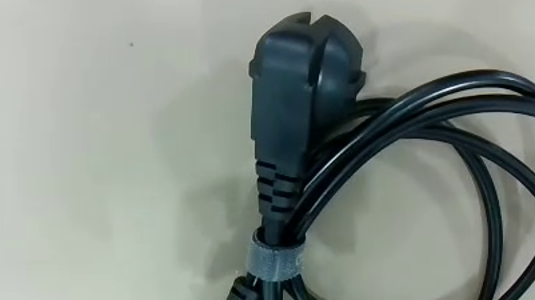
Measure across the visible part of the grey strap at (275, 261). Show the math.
Actual span ≈ 1.9 cm
Edge pixels: (248, 257), (301, 266)
Span in pixels = √((301 − 248)² + (266 − 257)²) = 54 px
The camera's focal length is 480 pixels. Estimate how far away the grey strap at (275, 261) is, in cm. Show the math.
Depth = focal length × actual span ÷ span in pixels = 480 × 1.9 ÷ 54 = 16.9 cm
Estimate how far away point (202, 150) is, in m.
0.178
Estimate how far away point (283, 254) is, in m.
0.161
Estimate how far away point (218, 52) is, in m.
0.170
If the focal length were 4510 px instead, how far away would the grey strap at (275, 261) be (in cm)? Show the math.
Depth = focal length × actual span ÷ span in pixels = 4510 × 1.9 ÷ 54 = 158.7 cm
